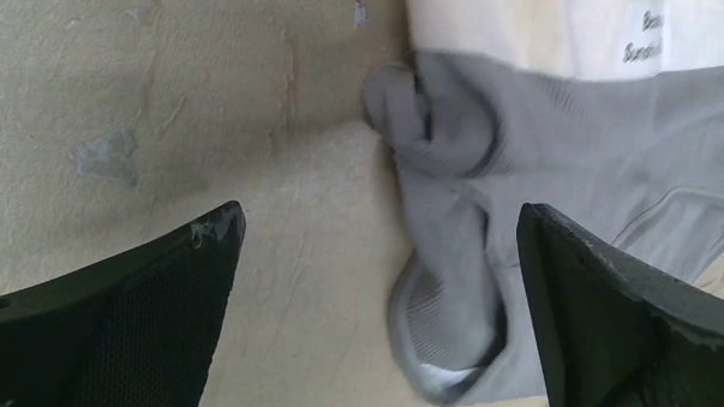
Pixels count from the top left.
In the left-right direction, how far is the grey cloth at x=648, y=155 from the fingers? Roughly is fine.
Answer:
Right: 12 centimetres
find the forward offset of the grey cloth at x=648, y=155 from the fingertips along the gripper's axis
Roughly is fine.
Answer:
8 centimetres
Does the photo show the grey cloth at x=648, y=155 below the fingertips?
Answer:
No
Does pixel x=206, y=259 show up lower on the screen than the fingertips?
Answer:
Yes
